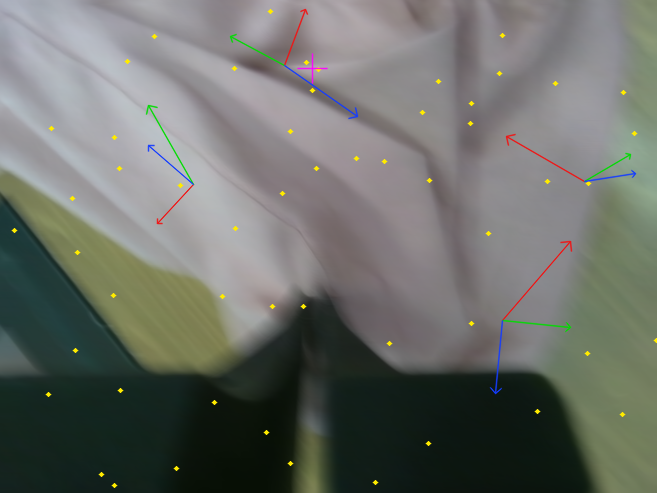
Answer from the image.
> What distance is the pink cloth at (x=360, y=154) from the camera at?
About 16.5 cm from the camera.
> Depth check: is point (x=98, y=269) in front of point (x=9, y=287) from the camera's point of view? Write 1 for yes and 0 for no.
1
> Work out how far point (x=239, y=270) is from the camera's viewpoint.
16.9 cm.
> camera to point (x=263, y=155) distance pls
16.7 cm from the camera.
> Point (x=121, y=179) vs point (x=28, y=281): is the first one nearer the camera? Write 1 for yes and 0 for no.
1
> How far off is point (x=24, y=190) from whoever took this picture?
Close to 30.7 cm.
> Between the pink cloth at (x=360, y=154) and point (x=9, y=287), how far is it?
About 36.8 cm apart.
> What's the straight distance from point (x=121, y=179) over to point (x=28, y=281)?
About 24.7 cm, straight-line.
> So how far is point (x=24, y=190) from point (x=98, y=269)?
approx 8.8 cm
